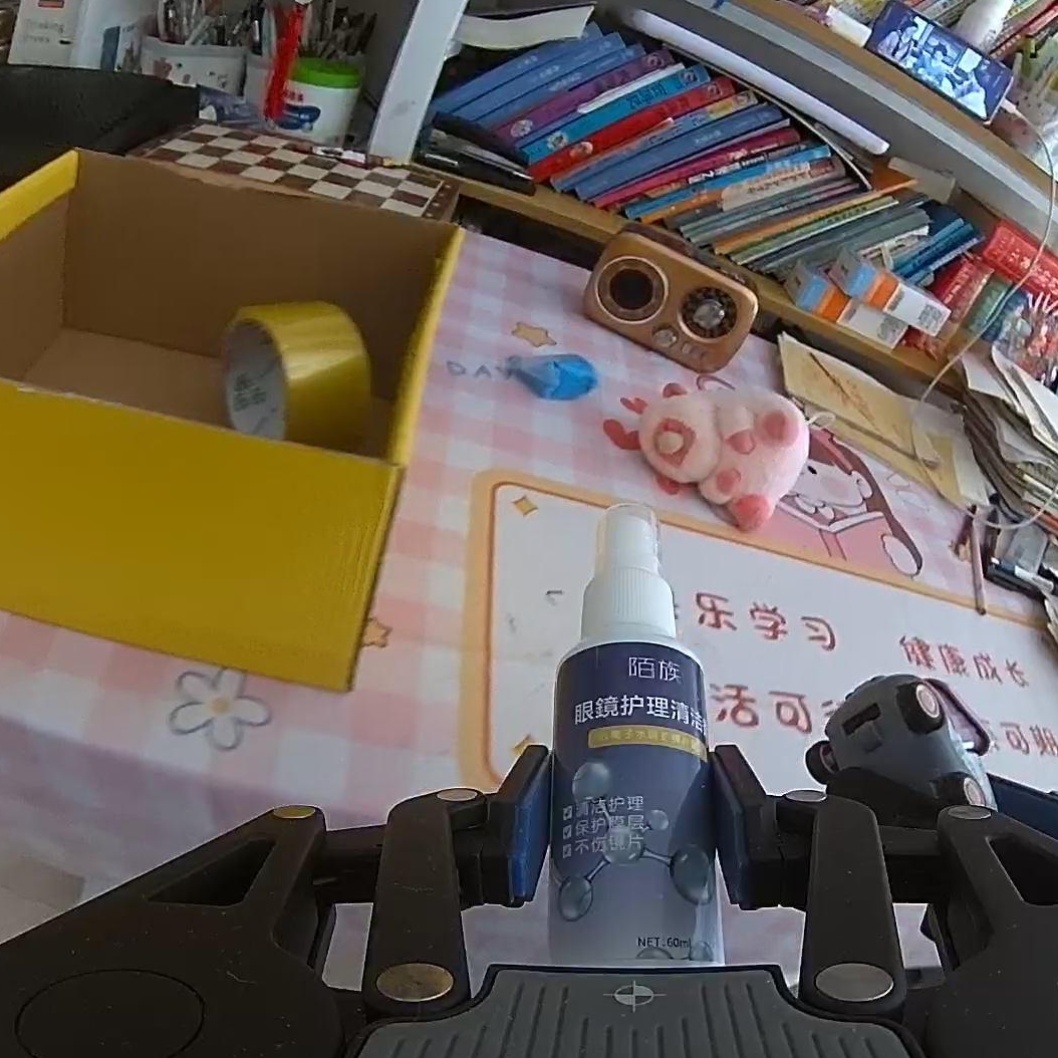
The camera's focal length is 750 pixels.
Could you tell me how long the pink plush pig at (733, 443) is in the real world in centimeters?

10 centimetres

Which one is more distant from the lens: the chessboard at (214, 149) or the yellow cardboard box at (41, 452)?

The chessboard

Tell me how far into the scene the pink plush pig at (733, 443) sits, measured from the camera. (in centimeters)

46 centimetres

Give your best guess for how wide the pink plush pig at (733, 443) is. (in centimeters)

7 centimetres

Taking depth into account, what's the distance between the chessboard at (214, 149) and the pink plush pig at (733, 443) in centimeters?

51 centimetres

